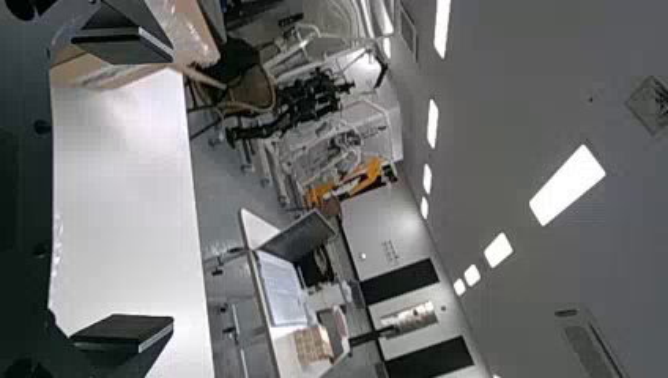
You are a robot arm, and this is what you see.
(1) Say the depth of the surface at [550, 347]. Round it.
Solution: 428 centimetres
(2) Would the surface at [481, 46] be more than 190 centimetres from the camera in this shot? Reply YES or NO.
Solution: YES
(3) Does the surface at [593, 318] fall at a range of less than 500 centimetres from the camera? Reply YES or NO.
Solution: YES
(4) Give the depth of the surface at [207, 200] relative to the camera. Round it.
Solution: 261 centimetres
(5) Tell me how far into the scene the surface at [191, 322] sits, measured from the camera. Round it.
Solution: 47 centimetres
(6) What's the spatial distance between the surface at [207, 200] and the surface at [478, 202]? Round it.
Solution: 400 centimetres
